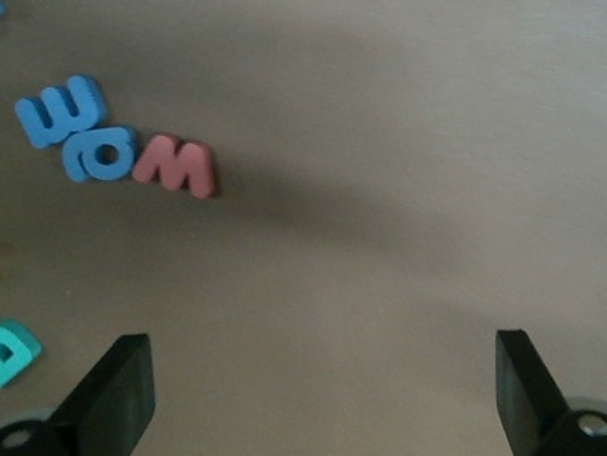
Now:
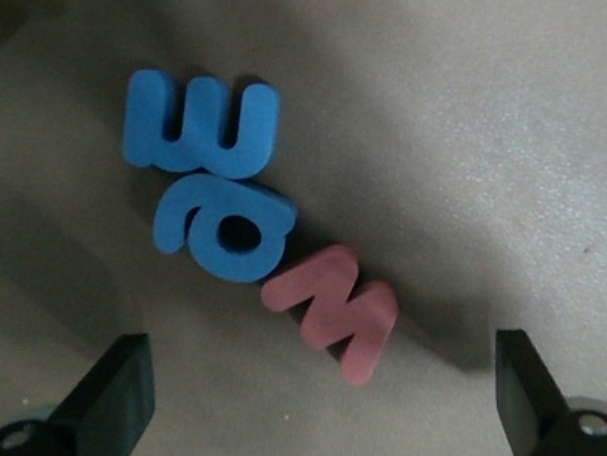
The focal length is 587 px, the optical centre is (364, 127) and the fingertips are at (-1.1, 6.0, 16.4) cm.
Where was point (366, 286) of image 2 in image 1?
[182, 147]
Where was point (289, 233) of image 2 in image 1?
[129, 141]
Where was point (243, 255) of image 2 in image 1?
[115, 163]
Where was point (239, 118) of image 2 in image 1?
[73, 98]
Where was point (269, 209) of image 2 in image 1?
[113, 133]
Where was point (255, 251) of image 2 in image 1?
[119, 158]
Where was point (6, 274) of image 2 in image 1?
[22, 235]
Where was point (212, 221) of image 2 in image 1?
[90, 154]
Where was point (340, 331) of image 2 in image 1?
[180, 175]
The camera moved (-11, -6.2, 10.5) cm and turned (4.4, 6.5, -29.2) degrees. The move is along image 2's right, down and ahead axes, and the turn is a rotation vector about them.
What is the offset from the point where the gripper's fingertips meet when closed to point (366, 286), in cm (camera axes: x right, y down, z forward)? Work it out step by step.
Match in image 1: (182, 147)
Lens distortion: small
Without the rotation = (182, 147) rotated by (-4.4, -6.5, 29.2) degrees = (112, 80)
Disparity in x = 112 - 366 = -254 px
Pixels from centre = 112 - 364 = -252 px
Depth = (focal length * move right - pixels from centre * move ahead) / disparity = (587 * (-11) - (-252) * 10.5) / (-254) = (-6457 - (-2646)) / (-254) = -3811 / (-254) = 15.0 cm
Right of the camera = (x - centre x) * depth / focal length = (366 - 364) * 15.0 / 587 = 0.1 cm
Down from the camera = (y - centre y) * depth / focal length = (286 - 127) * 15.0 / 587 = 4.1 cm
From the fingertips = (right, down, depth) - fingertips = (0.1, 4.1, 15.0) - (-1.1, 6.0, 16.4) = (1.2, -1.9, -1.4) cm
Between the fingers? no
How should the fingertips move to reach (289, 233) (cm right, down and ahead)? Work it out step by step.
Match in image 1: (129, 141)
Lens distortion: small
Without the rotation = (129, 141) rotated by (-4.4, -6.5, 29.2) degrees = (65, 47)
Disparity in x = 65 - 289 = -224 px
Pixels from centre = 65 - 364 = -299 px
Depth = (focal length * move right - pixels from centre * move ahead) / disparity = (587 * (-11) - (-299) * 10.5) / (-224) = (-6457 - (-3139.5)) / (-224) = -3317.5 / (-224) = 14.8 cm
Right of the camera = (x - centre x) * depth / focal length = (289 - 364) * 14.8 / 587 = -1.9 cm
Down from the camera = (y - centre y) * depth / focal length = (233 - 127) * 14.8 / 587 = 2.7 cm
From the fingertips = (right, down, depth) - fingertips = (-1.9, 2.7, 14.8) - (-1.1, 6.0, 16.4) = (-0.8, -3.3, -1.6) cm
Between the fingers? no
